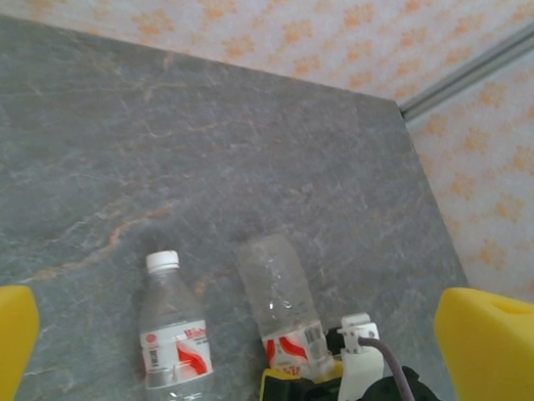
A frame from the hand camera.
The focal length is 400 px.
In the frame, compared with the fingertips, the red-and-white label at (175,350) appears lower.
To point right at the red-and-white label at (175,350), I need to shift 0.05 meters to the left and 0.24 meters down.
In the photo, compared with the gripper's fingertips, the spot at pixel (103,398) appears lower.
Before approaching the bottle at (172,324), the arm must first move 0.06 meters to the left and 0.23 meters down.
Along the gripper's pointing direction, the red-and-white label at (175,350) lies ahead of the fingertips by 0.17 meters.
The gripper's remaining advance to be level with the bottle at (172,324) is 0.19 meters.
